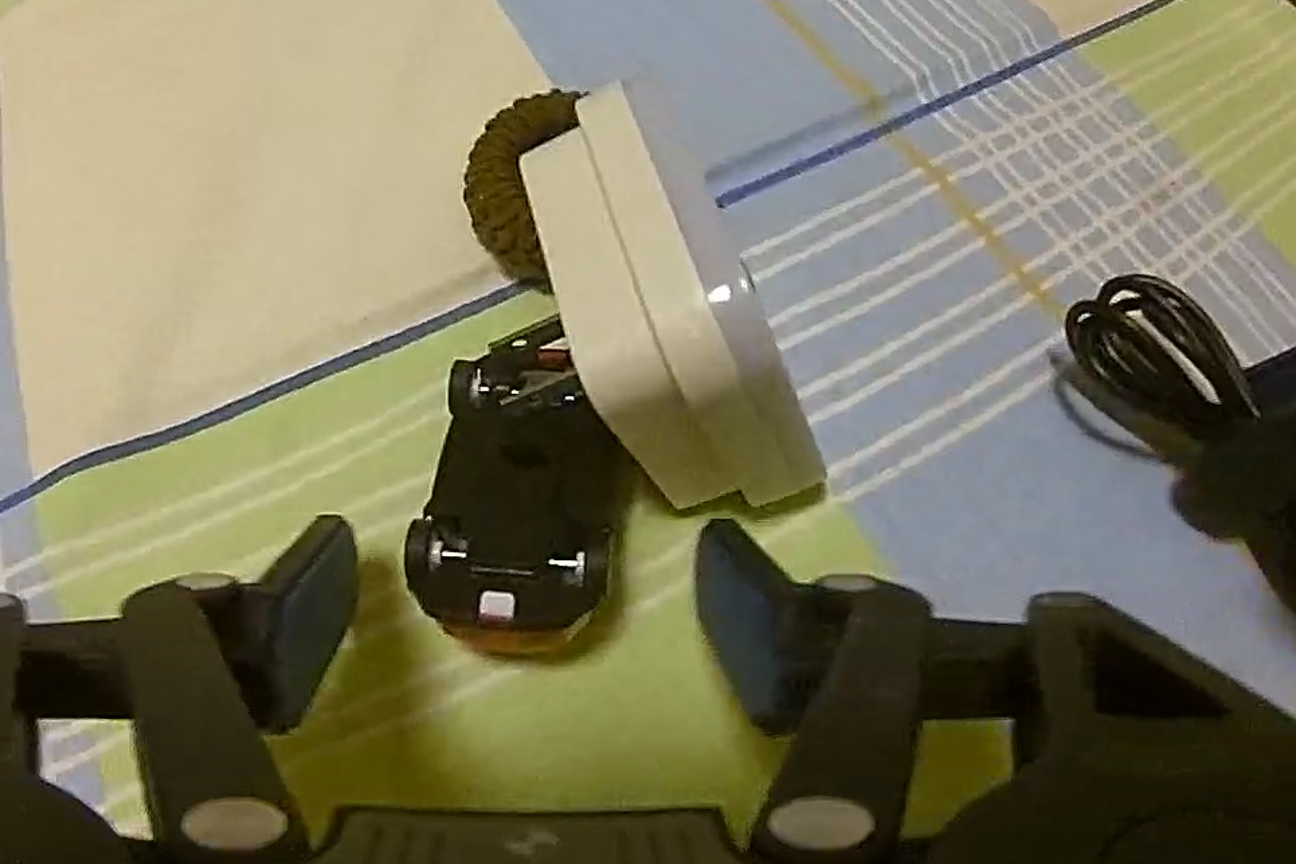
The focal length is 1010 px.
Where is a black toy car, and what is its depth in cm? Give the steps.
Pixel: (515, 532)
Endpoints: (439, 461), (618, 509)
Apparent size = sqrt((618 - 439)**2 + (509 - 461)**2) = 185 px
Actual size ~ 3.1 cm
Distance from the camera = focal length * actual size / apparent size = 1010 * 3.1 / 185 = 16.9 cm
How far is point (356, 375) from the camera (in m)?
0.203
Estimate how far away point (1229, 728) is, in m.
0.061
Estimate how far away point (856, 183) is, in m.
0.227
